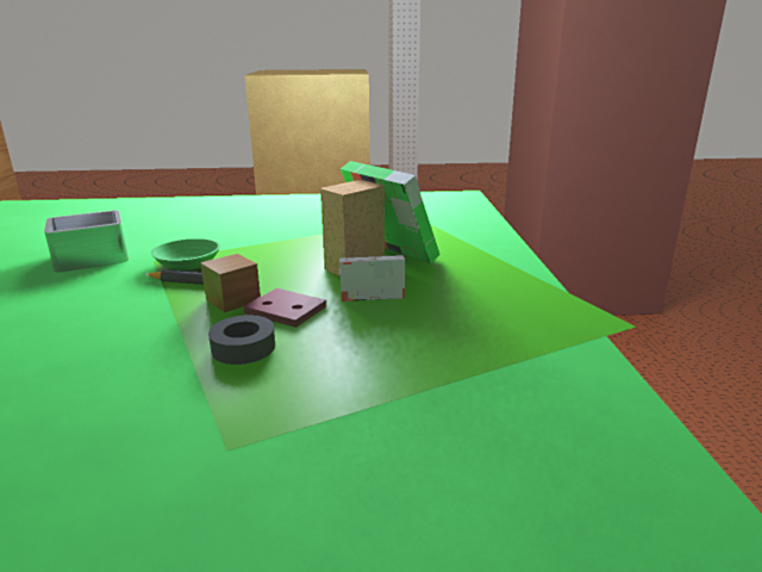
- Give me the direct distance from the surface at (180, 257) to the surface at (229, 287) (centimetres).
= 18
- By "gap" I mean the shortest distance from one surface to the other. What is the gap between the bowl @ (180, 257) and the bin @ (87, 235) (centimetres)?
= 4
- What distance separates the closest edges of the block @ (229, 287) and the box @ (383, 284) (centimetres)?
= 9
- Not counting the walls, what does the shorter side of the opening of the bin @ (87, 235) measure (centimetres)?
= 6
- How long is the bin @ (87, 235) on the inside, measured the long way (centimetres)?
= 7
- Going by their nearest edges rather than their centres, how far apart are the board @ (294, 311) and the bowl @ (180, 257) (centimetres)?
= 12
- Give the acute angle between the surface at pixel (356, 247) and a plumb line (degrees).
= 0
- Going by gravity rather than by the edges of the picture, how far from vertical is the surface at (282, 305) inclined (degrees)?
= 90
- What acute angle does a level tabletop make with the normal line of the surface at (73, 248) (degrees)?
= 0
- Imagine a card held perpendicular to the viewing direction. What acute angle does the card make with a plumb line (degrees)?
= 23
